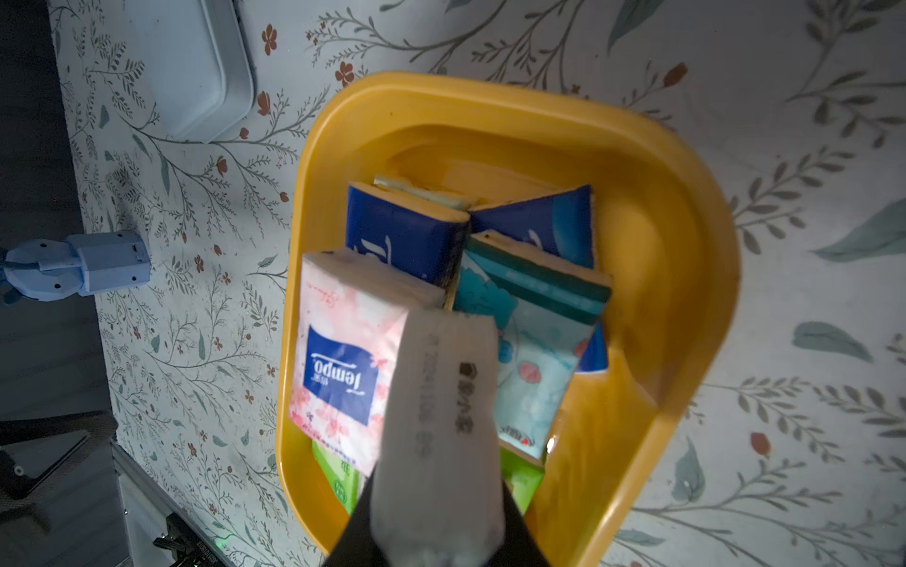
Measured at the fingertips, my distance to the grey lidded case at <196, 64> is 29.1 centimetres.
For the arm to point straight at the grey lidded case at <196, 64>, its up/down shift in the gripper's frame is 11.4 centimetres up.
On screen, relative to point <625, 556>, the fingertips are higher.
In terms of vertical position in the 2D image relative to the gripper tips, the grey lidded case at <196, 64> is further up.
